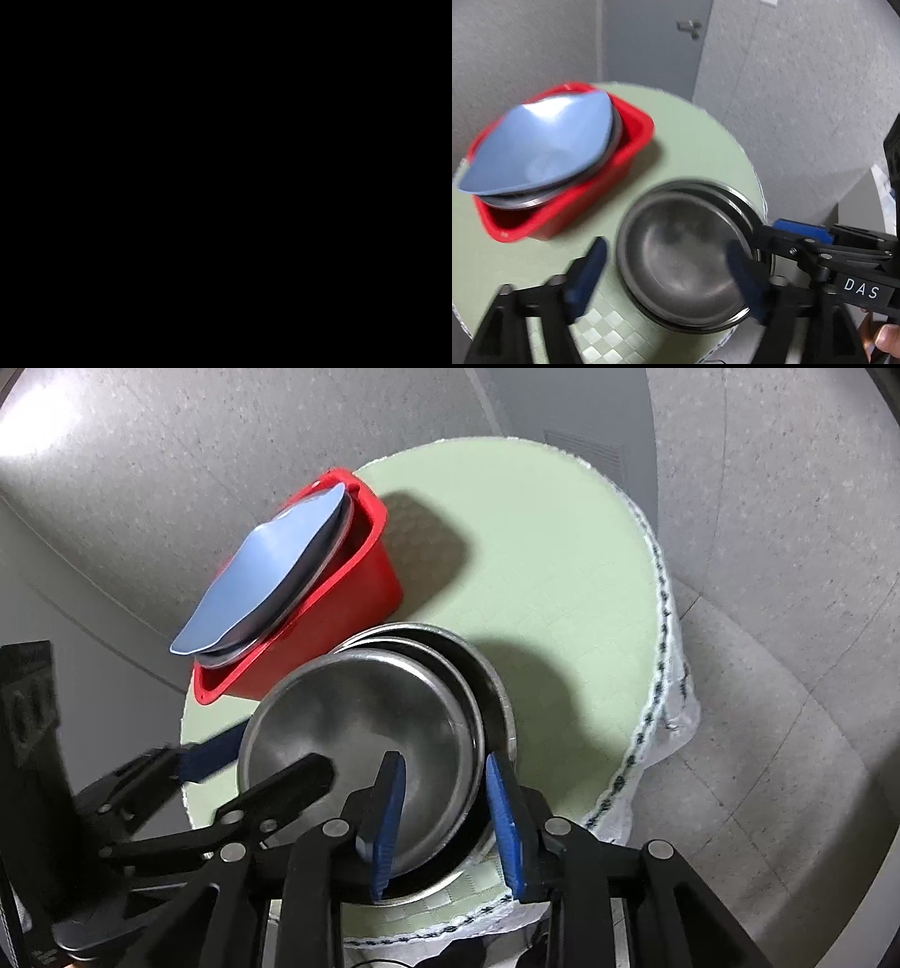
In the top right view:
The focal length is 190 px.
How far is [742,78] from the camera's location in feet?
2.67

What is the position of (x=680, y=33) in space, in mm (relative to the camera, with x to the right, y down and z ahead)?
(38, -807, 838)

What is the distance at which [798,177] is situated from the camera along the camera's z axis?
97.8cm

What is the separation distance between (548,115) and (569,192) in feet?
0.47

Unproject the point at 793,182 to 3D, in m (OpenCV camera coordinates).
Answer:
(0.699, -0.006, 1.018)

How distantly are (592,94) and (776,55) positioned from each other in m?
0.82

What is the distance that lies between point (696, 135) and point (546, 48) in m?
1.18

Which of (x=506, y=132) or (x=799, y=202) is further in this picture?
(x=799, y=202)

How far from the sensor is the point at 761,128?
93.9 cm

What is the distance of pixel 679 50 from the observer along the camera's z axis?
0.92m

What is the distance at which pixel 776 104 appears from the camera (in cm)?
80.3

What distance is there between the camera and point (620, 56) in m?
1.14

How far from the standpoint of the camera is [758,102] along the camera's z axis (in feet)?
2.79

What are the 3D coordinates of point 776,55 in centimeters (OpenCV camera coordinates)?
(44.8, -55.4, 63.9)

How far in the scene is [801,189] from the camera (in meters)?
1.00

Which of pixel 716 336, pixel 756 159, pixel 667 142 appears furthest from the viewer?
pixel 756 159

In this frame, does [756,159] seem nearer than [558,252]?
No

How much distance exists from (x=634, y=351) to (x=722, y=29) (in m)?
1.07

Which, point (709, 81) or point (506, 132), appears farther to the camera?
point (709, 81)

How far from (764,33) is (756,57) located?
0.13 m

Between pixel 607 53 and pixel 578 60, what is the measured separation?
0.767 ft

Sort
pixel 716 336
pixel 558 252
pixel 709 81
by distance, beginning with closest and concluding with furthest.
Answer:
pixel 716 336 → pixel 558 252 → pixel 709 81

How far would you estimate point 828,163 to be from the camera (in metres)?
0.80
